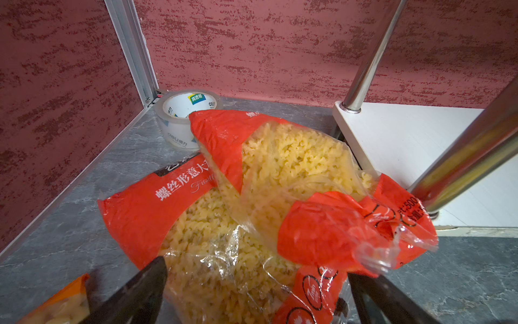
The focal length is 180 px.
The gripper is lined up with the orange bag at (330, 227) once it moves 31 mm right and 31 mm up.
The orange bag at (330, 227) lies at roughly 75 mm from the camera.
